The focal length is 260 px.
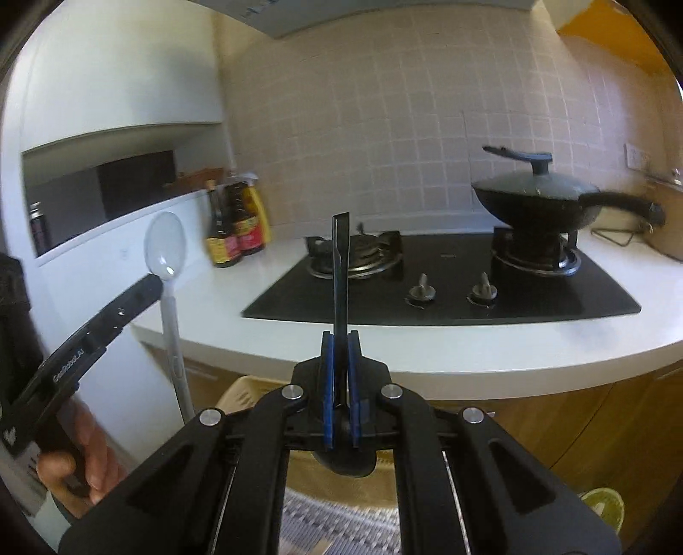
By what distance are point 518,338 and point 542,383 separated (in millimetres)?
70

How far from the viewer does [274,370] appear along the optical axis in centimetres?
34.8

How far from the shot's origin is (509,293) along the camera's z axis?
361 mm

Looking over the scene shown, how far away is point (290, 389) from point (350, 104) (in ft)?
2.729

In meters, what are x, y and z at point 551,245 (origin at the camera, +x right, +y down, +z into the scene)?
(0.417, -0.064, 0.392)

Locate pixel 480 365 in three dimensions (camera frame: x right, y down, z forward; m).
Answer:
(0.160, 0.099, 0.256)

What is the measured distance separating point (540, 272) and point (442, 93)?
568mm

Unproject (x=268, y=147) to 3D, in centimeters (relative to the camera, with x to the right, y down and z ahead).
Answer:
(-25.4, -46.1, 82.3)

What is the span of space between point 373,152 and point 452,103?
29.7cm

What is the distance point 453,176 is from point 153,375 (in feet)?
3.388

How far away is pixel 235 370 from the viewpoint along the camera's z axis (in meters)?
0.387

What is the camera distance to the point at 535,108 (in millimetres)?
495

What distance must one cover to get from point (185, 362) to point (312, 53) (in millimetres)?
960

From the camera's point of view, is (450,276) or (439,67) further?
(439,67)

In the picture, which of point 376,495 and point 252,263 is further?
point 252,263

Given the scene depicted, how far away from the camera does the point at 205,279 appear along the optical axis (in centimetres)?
69.7

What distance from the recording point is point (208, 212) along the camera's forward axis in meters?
0.780

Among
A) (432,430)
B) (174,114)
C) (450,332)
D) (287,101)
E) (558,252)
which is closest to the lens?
(432,430)

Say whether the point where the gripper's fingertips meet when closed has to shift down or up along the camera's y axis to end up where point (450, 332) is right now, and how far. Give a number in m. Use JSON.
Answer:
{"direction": "down", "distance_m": 0.036}

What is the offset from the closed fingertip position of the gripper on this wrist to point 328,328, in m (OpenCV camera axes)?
(-0.018, 0.037, 0.253)

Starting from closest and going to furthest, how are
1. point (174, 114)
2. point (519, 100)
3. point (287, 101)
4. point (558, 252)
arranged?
point (558, 252) → point (519, 100) → point (174, 114) → point (287, 101)

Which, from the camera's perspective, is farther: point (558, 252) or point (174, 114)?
point (174, 114)

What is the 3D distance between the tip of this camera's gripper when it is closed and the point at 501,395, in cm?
25.0

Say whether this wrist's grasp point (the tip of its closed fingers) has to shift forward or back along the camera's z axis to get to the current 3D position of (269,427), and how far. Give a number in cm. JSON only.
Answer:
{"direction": "back", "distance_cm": 6.6}

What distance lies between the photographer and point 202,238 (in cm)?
76.2

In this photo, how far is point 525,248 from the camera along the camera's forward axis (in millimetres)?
441

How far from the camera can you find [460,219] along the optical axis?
0.722m
